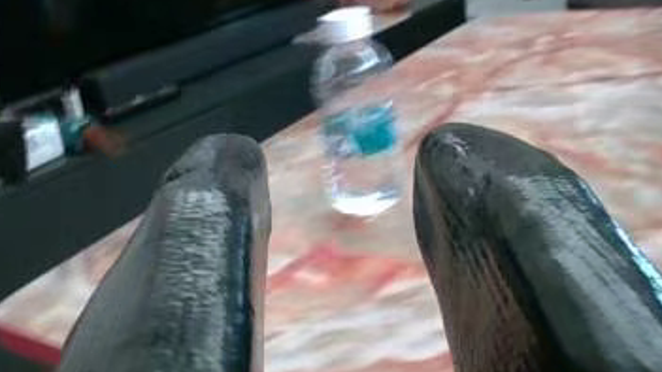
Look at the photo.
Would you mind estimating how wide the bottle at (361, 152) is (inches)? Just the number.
2

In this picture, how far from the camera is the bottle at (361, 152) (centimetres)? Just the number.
51

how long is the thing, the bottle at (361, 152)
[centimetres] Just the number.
14

